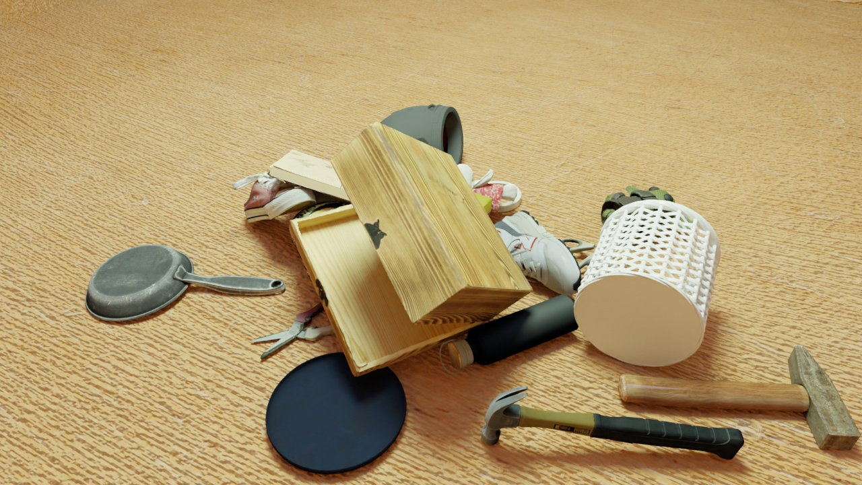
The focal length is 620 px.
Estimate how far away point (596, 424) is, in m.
0.800
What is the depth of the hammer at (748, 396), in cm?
88.9
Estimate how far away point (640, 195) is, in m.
1.153
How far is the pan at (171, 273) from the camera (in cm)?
109.6
